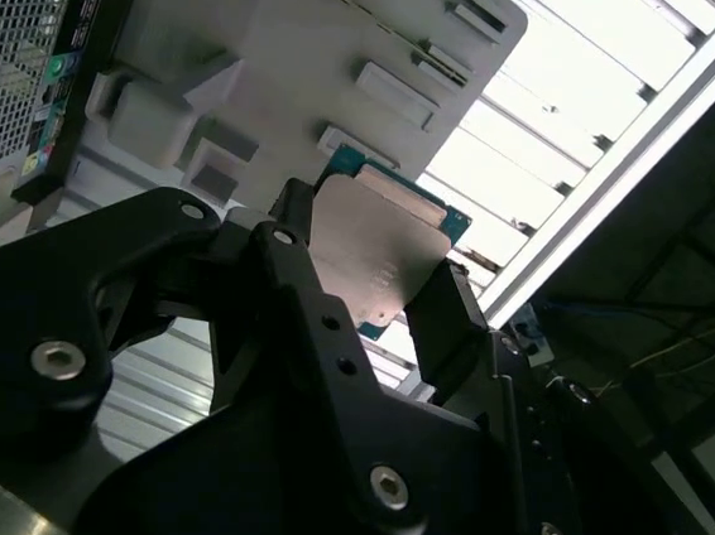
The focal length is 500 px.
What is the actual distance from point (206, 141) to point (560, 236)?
0.267 metres

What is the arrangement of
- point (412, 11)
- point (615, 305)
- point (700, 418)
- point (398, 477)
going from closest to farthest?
point (398, 477) < point (412, 11) < point (615, 305) < point (700, 418)

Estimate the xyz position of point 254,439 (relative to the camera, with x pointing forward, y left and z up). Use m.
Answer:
(0.068, 0.014, -0.024)

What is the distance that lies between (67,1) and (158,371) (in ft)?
1.019

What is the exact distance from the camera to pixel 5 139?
0.269m

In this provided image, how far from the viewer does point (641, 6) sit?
0.312 m

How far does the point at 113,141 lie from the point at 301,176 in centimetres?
16.4

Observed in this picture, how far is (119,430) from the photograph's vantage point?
488mm

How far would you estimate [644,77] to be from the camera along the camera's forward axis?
0.333 m

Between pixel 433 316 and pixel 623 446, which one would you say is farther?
pixel 433 316

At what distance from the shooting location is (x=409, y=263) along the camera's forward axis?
0.486ft

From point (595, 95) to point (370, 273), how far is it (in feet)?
0.890

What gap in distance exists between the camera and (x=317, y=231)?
0.465 ft

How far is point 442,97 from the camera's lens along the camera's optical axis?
0.329 meters

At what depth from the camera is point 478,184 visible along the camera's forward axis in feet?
1.205

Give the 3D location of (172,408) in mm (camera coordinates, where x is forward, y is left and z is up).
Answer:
(477, 180, -137)

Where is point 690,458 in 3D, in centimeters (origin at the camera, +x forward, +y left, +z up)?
(123.1, -80.6, -46.4)

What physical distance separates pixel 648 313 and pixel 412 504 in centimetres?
151.5

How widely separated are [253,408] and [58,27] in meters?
0.282

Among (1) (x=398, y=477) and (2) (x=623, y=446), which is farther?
(2) (x=623, y=446)

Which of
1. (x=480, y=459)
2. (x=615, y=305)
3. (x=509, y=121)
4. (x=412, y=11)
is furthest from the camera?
(x=615, y=305)

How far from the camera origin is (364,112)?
0.333 m
